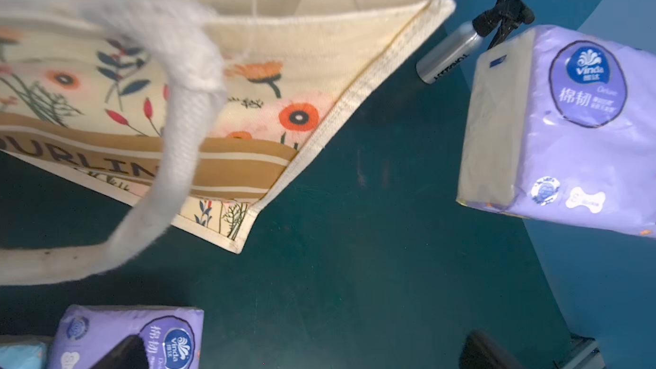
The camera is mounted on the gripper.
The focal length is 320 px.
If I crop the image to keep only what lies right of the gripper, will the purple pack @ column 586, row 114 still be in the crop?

yes

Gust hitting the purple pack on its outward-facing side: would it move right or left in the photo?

left

